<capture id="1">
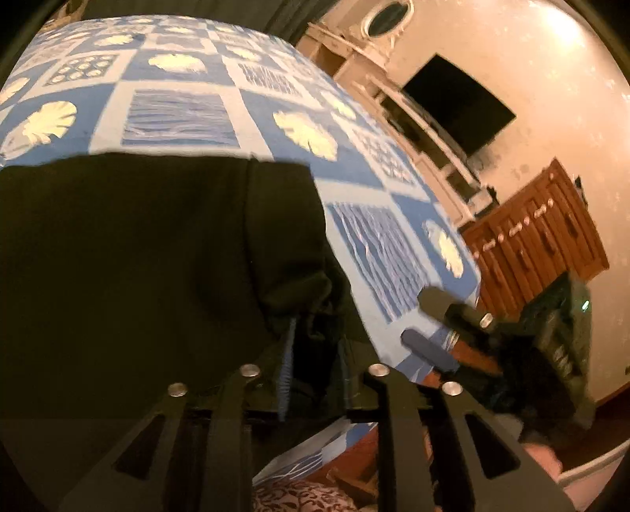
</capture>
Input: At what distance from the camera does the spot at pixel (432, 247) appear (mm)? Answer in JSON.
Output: {"estimate_mm": 423}
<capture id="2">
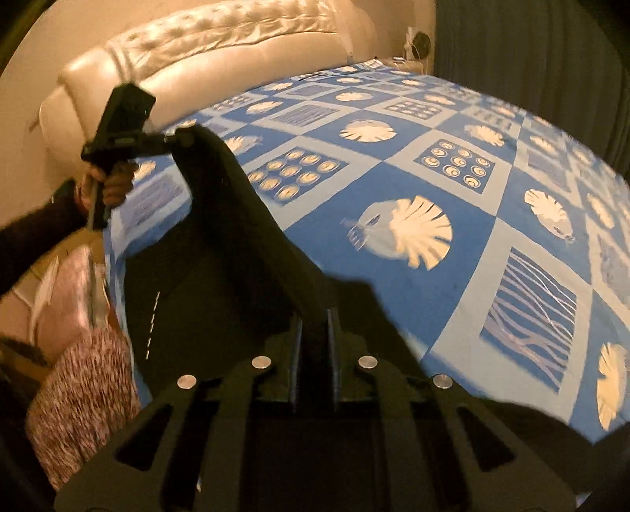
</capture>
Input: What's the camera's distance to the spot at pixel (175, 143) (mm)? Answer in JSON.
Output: {"estimate_mm": 235}
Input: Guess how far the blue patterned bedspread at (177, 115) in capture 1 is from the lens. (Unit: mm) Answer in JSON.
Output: {"estimate_mm": 233}
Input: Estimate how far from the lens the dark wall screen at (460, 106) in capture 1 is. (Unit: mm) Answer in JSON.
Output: {"estimate_mm": 1200}
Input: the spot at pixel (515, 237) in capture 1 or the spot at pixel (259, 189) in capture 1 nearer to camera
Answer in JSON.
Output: {"estimate": "spot at pixel (259, 189) in capture 1"}
